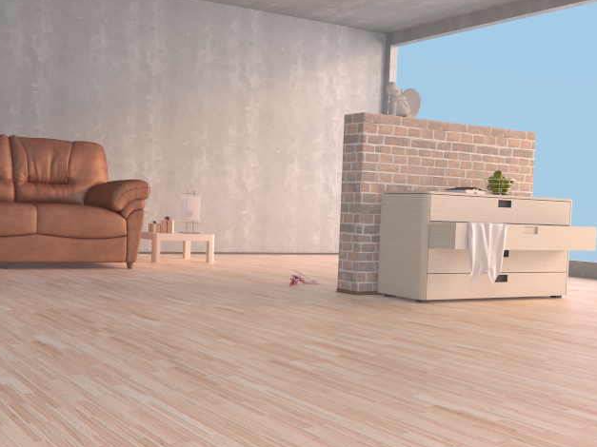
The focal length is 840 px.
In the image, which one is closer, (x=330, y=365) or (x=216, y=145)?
(x=330, y=365)

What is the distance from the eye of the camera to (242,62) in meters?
8.54

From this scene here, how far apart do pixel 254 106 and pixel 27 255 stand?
11.4ft

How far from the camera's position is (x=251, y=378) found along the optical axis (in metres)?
2.39

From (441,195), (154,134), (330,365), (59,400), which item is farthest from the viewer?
(154,134)

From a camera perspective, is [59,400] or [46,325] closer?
[59,400]

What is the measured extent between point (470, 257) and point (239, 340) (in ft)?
5.78

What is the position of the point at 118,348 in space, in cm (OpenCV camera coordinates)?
(-60, 42, 282)

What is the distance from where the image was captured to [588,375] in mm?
2630

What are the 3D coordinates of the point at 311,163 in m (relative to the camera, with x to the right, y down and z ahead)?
(0.14, -0.64, 9.02)

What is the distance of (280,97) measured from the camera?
346 inches

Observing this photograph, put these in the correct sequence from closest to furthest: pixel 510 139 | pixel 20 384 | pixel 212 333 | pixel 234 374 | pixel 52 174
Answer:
1. pixel 20 384
2. pixel 234 374
3. pixel 212 333
4. pixel 510 139
5. pixel 52 174

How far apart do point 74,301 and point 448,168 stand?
7.94 feet

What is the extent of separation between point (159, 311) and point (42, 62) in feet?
14.5

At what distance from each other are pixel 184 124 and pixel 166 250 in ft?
4.06

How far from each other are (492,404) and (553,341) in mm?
1255

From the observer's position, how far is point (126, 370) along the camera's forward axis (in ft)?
8.05

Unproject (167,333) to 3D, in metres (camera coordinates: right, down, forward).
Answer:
(-0.49, 0.42, 3.19)

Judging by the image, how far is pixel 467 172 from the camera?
17.4 feet

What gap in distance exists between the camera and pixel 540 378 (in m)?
2.54

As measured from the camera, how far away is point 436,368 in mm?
2654

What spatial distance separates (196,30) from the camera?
8275mm

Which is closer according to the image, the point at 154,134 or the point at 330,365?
the point at 330,365
